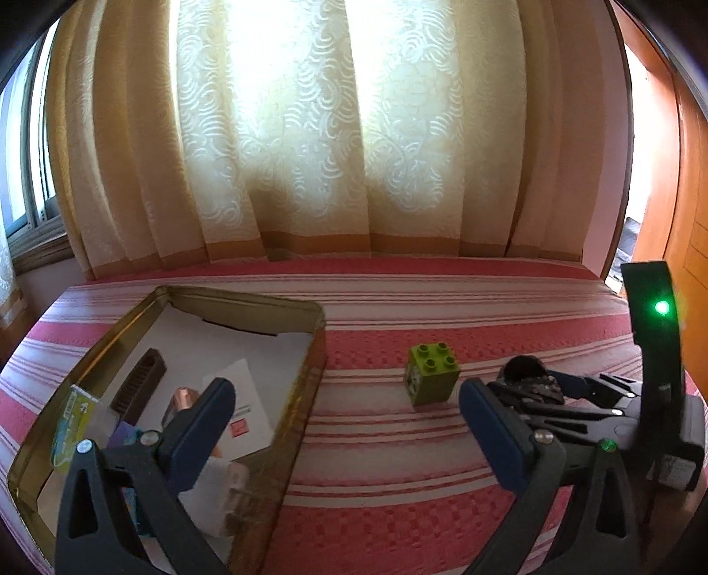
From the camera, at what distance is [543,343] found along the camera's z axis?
0.802 feet

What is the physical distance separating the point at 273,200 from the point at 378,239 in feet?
0.557

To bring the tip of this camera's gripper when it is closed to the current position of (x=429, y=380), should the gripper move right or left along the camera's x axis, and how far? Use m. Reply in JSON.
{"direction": "right", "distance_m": 0.058}

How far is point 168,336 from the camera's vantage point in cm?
23.1

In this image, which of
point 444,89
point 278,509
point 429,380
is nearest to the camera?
point 278,509

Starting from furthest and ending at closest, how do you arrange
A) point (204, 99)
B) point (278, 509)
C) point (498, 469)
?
point (204, 99)
point (278, 509)
point (498, 469)

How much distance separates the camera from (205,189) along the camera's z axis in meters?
0.308

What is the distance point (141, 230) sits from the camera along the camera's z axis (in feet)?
1.085

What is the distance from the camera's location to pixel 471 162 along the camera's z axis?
13.54 inches

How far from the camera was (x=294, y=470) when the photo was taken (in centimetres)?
14.9

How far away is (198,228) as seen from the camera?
35.1cm

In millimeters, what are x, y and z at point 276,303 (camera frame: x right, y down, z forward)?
(-59, 1, 226)

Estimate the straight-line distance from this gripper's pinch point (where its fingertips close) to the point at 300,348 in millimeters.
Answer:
107

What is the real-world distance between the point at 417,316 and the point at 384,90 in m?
0.297

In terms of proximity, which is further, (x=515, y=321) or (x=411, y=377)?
(x=515, y=321)

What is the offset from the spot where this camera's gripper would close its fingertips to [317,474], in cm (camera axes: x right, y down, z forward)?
(-1.8, 7.6, 1.7)

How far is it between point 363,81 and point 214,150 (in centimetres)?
21.4

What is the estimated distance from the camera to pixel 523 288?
34.6 centimetres

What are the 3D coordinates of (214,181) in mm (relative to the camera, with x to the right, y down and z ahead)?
(-175, -161, 302)

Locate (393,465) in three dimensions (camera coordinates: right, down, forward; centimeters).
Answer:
(3.1, 10.8, 15.3)

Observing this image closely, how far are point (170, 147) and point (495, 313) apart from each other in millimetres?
475

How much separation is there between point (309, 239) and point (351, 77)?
9.45 inches

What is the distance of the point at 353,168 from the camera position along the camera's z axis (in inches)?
12.74

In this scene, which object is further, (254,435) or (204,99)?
(204,99)

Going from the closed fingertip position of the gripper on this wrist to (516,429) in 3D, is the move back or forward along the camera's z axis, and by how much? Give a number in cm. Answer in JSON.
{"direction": "back", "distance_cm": 6.3}

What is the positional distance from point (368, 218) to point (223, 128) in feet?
0.801

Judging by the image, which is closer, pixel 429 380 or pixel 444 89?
pixel 429 380
